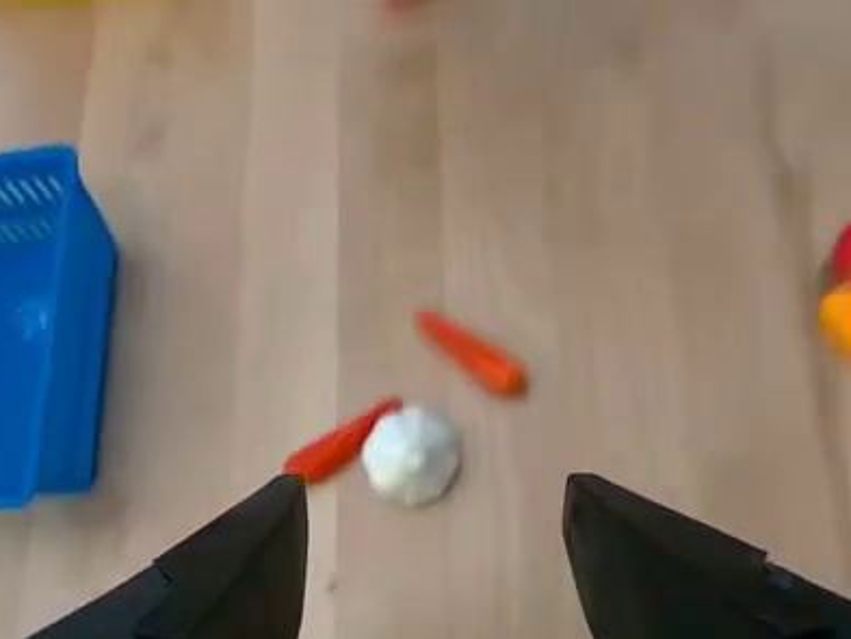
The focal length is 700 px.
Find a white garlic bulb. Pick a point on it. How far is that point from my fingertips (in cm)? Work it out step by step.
Where the fingertips would meet: pixel (438, 519), depth ≈ 11.0 cm
White garlic bulb: pixel (414, 440), depth ≈ 26.1 cm
Forward = object depth − fingertip depth = 26.1 − 11.0 = 15.1 cm
Right of the fingertips ≈ 0.5 cm
Down from the fingertips ≈ -0.3 cm
Total distance = √(forward² + right² + down²) = √(15.1² + 0.5² + (-0.3)²) = 15.1 cm
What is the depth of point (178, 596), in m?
0.07
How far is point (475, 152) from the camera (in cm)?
32.1
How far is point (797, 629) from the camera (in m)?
0.06
